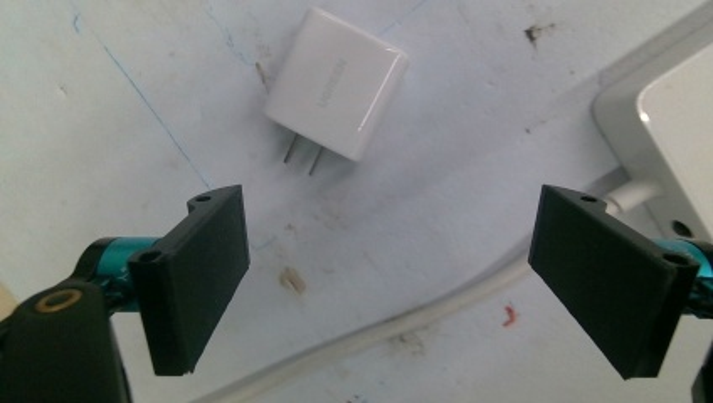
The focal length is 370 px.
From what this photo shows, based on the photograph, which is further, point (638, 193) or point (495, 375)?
point (495, 375)

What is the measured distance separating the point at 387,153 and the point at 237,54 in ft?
0.282

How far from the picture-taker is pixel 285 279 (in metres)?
0.190

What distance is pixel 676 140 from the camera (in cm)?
13.9

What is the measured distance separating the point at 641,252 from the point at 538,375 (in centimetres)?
15.1

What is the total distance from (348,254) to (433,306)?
0.050 metres

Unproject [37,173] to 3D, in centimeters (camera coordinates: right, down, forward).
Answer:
(-16.8, -1.5, 19.1)

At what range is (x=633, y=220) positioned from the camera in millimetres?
173

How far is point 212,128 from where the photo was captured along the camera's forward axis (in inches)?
7.11

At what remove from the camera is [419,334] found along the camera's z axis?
0.190 m

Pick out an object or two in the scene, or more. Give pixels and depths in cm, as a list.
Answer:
- small white plug adapter (337, 81): 14.7 cm

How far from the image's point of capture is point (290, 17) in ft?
0.558

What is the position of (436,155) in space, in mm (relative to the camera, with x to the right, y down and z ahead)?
(38, -22, 175)

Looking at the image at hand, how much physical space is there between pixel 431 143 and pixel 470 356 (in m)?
0.112

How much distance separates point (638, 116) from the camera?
140 mm

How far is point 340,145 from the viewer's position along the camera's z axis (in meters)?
0.150
